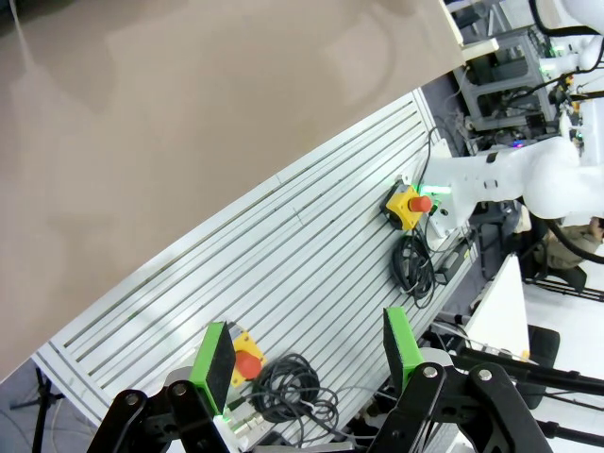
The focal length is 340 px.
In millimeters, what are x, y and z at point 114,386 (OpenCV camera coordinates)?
(-310, 252, 461)

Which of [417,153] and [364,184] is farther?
[417,153]

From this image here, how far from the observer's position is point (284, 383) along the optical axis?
624 mm

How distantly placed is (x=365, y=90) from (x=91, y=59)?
43.7 centimetres

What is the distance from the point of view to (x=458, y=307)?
233.9 centimetres

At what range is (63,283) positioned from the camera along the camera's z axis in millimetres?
312

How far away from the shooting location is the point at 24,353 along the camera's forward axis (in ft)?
0.910

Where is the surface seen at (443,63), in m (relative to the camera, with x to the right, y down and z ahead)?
(0.331, -0.404, 0.706)

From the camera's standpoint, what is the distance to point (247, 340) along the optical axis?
1.769ft

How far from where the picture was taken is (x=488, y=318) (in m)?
0.940

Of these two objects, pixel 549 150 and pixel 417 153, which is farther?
pixel 417 153

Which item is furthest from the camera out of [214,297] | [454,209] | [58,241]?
[454,209]

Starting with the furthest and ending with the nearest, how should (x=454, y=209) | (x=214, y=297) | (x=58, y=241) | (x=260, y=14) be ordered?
1. (x=454, y=209)
2. (x=214, y=297)
3. (x=260, y=14)
4. (x=58, y=241)

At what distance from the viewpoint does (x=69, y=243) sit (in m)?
0.316

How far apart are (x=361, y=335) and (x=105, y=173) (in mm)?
632

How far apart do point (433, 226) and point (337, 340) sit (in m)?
0.384

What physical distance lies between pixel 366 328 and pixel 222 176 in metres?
0.520

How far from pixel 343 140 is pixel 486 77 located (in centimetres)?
218.5

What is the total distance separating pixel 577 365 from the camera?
1.669 metres

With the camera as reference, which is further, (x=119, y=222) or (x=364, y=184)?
(x=364, y=184)

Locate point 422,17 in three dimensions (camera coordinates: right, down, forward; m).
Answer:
(0.277, -0.506, 0.663)

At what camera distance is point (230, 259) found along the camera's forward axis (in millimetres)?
577

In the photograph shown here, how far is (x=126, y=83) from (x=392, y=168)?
2.031 ft
